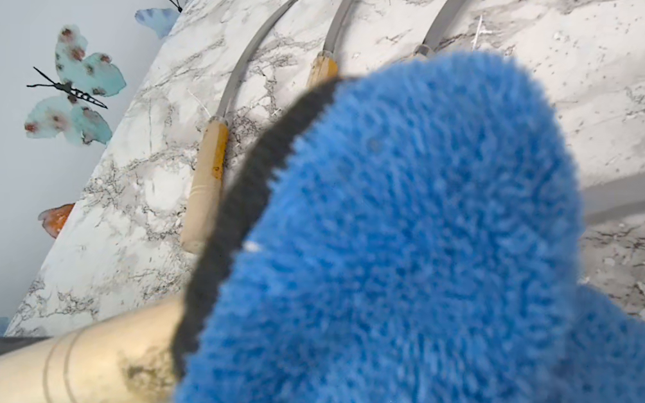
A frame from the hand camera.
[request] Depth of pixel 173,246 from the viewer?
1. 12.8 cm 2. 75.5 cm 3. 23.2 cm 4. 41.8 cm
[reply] 4. 41.8 cm
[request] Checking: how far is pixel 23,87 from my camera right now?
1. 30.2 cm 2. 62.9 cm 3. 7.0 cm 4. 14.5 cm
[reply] 2. 62.9 cm
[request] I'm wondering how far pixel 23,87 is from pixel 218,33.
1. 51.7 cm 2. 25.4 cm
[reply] 2. 25.4 cm
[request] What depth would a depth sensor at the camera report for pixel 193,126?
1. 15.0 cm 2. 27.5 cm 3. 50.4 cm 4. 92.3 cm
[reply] 3. 50.4 cm
